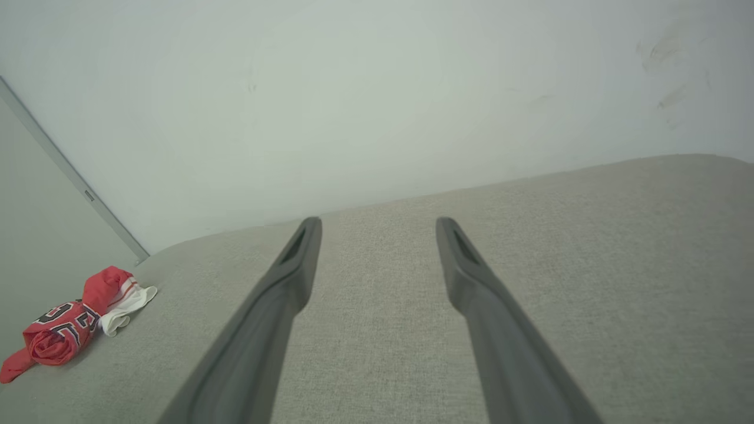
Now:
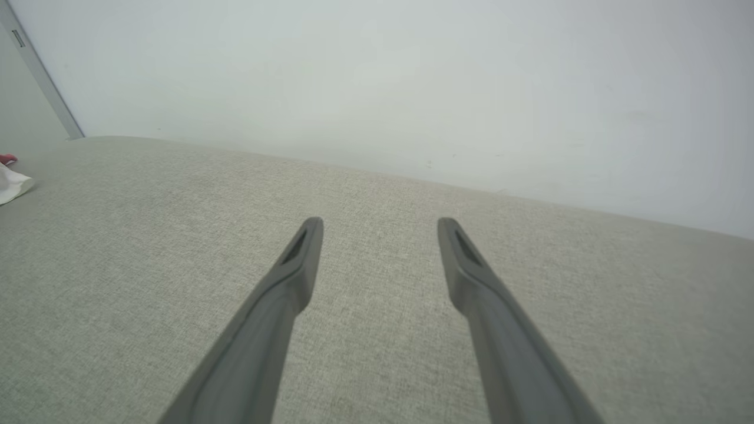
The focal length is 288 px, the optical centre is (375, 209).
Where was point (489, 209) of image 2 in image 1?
[451, 201]
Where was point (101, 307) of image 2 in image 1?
hidden
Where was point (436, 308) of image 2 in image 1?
[421, 264]
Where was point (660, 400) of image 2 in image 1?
[556, 267]
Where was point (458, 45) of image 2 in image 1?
[400, 101]
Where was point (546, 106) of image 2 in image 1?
[475, 118]
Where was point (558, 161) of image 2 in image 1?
[503, 151]
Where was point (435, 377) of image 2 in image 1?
[425, 294]
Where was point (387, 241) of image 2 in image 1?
[387, 240]
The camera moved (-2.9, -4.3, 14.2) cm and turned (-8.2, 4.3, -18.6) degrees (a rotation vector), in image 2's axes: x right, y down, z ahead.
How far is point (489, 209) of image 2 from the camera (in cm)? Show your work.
Match in image 1: (451, 201)
Lens distortion: small
Corrected for the turn = (451, 201) rotated by (8.2, -4.3, 18.6) degrees = (434, 182)
Shift in x = 434 - 489 = -55 px
Pixels from centre = 434 - 375 = 59 px
Depth = (focal length · move right - pixels from centre · move ahead) / shift = (288 · (-2.9) - 59 · 14.2) / (-55) = (-835.2 - 837.8) / (-55) = -1673 / (-55) = 30.4 cm
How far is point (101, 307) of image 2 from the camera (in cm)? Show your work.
Match in image 1: hidden, so can't triangulate
Estimated depth ≈ 19.3 cm
